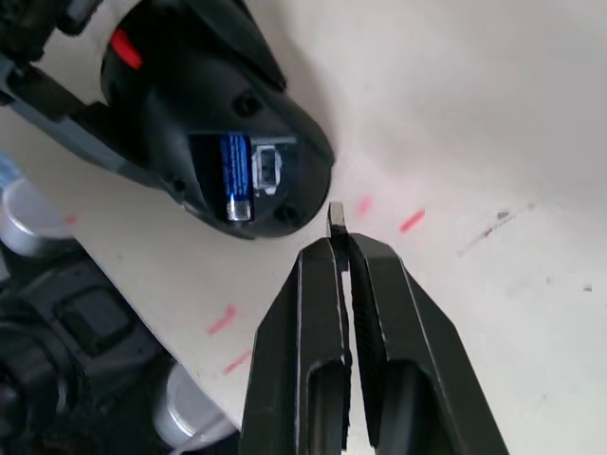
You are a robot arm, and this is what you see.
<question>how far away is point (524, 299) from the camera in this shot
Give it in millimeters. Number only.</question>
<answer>135</answer>
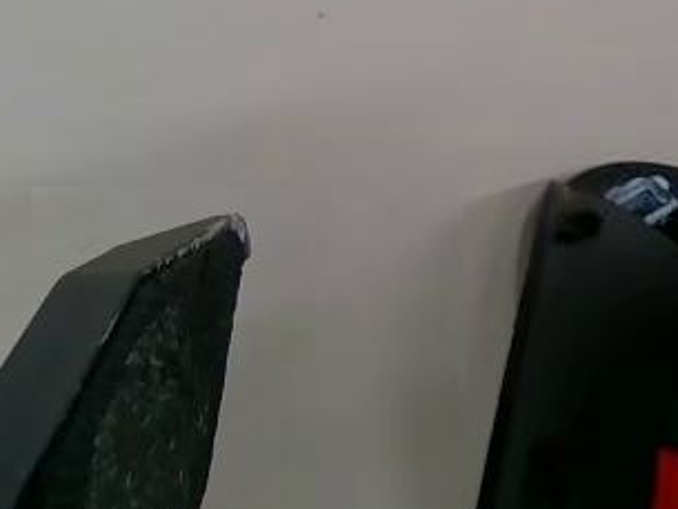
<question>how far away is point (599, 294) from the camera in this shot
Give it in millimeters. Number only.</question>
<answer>165</answer>
